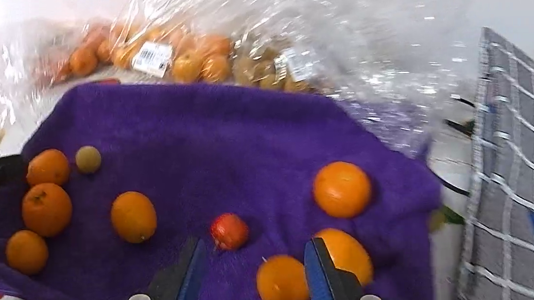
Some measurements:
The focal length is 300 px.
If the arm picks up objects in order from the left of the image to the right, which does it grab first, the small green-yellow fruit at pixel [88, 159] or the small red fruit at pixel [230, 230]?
The small green-yellow fruit.
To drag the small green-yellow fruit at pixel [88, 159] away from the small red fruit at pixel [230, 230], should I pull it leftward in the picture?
Yes.
